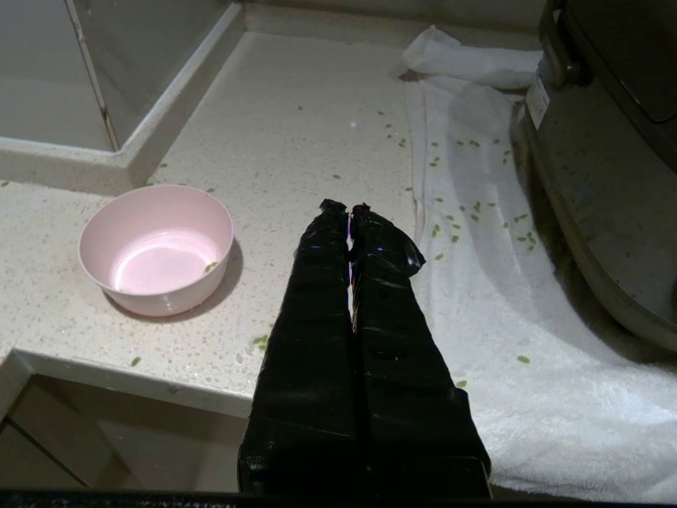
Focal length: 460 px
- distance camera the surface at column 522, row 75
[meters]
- Looks like 0.630 meters.
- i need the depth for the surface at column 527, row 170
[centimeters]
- Looks like 52.5 centimeters.
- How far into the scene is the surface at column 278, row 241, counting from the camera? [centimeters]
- 42.7 centimeters.
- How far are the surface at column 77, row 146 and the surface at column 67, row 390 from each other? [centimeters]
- Around 22.5 centimeters.
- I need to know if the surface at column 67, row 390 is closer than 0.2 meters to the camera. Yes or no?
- No.
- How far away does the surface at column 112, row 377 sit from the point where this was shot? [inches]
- The surface at column 112, row 377 sits about 13.6 inches away.
